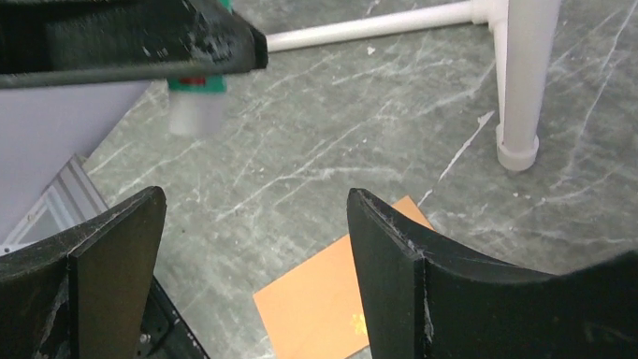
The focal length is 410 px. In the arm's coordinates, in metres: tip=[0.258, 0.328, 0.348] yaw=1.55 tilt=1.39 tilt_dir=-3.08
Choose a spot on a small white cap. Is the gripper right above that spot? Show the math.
Small white cap: at (194, 107)
Going straight down, the gripper lands at: (415, 304)
Offset right in the image ≈ -0.001 m
Offset up in the image ≈ 0.016 m
Image right, in the arm's axes = (cos(yaw), sin(yaw)) = (cos(1.55), sin(1.55)) = (0.021, 1.000)
Image up, in the arm's axes = (-sin(yaw), cos(yaw)) = (-1.000, 0.021)
Move = offset right × image right + offset up × image up = -0.001 × (0.021, 1.000) + 0.016 × (-1.000, 0.021) = (-0.016, -0.001) m
Target = tip + move = (0.258, 0.328) + (-0.016, -0.001) = (0.242, 0.327) m
Distance to move = √((-0.016)² + (-0.001)²) = 0.016 m
Lined up (within 0.02 m)? 0.016 < 0.02, so yes
